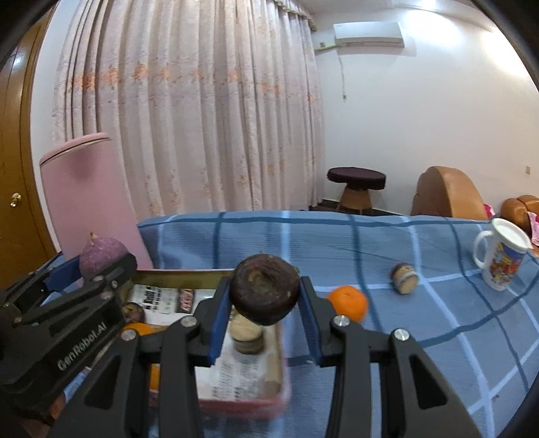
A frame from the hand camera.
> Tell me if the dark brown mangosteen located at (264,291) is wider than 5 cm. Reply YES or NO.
NO
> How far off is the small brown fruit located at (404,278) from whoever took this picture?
Around 21.0 cm.
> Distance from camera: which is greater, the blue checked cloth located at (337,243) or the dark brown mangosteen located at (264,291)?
I think the blue checked cloth.
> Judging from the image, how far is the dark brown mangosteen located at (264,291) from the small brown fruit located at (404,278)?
Roughly 20.8 cm in a straight line.
